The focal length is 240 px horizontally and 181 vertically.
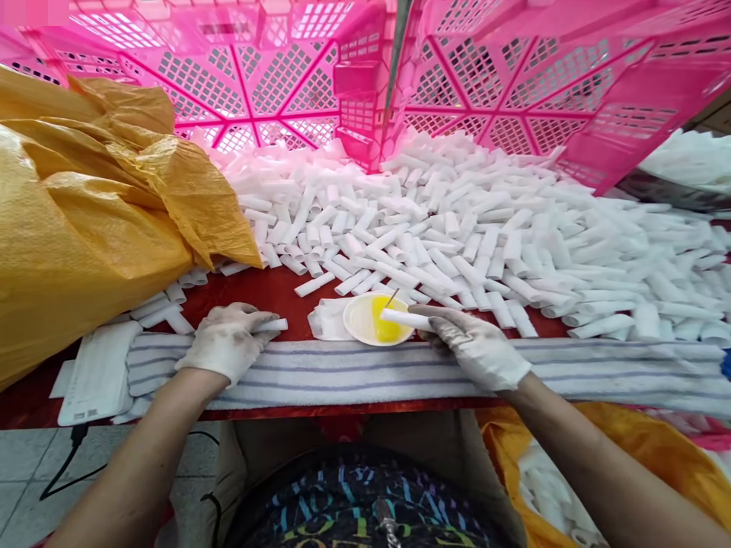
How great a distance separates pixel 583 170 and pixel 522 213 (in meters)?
0.32

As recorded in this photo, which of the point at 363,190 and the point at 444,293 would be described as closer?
the point at 444,293

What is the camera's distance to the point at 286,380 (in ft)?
0.95

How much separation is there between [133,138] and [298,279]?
1.040 feet

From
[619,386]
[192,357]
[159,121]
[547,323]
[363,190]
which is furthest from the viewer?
[363,190]

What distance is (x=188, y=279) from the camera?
35.1 centimetres

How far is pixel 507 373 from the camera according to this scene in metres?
0.25

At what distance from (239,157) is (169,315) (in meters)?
0.46

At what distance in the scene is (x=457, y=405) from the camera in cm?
31.6

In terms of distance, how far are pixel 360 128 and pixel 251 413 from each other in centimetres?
67.7

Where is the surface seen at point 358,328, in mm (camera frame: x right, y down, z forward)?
(-13, 104, 340)

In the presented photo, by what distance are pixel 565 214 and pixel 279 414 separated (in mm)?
600

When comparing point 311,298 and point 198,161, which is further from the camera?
point 311,298

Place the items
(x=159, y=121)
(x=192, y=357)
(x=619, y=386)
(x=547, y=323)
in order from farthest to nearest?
(x=547, y=323)
(x=619, y=386)
(x=159, y=121)
(x=192, y=357)

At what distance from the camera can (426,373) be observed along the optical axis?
31.6 centimetres

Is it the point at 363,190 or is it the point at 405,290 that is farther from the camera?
the point at 363,190

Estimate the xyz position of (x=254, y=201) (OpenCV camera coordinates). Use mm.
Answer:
(-205, -177, 414)

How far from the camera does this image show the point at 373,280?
39.9cm

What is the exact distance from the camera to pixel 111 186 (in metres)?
0.19

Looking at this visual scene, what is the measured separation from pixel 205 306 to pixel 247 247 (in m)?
0.15

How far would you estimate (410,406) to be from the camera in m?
0.30

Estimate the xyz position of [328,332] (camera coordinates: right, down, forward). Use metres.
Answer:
(-0.056, 0.115, 0.343)

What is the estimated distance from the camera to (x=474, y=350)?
261mm
